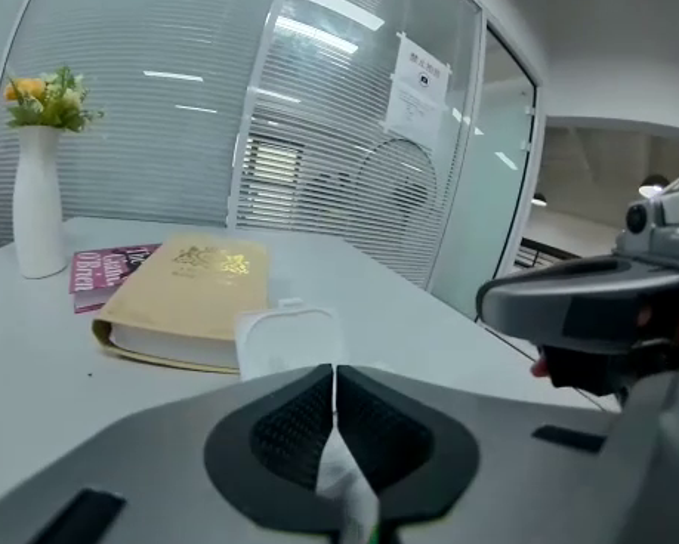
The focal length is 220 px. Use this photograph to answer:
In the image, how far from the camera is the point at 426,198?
1066mm

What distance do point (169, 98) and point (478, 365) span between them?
3.379 feet

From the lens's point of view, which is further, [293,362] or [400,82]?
[400,82]

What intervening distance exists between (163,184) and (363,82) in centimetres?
83.7

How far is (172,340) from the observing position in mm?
164

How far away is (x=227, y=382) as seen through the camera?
0.187 m

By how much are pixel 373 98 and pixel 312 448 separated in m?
1.042

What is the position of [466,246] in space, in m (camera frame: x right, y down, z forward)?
(0.886, -0.171, 1.431)

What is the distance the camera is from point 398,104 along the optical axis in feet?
2.609

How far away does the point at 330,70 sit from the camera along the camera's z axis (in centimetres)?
64.6

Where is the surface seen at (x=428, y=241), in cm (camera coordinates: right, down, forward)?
(49.2, -16.4, 118.2)

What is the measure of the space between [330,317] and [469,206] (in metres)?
1.481

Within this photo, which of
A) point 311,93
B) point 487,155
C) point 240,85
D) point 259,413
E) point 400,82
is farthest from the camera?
point 487,155

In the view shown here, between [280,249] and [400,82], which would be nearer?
[280,249]

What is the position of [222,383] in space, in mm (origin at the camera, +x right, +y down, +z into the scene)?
(-108, 106, 184)

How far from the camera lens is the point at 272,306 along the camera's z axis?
328 mm

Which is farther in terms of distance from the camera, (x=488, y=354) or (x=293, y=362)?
(x=488, y=354)

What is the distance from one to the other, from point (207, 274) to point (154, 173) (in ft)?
2.088

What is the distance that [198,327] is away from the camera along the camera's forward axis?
0.176 meters

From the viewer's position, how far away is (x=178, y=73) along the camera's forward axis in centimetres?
45.7

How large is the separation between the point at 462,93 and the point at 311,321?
4.713 ft

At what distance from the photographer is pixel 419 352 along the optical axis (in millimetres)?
294

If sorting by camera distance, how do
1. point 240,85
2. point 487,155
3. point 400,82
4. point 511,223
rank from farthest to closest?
point 511,223
point 487,155
point 400,82
point 240,85
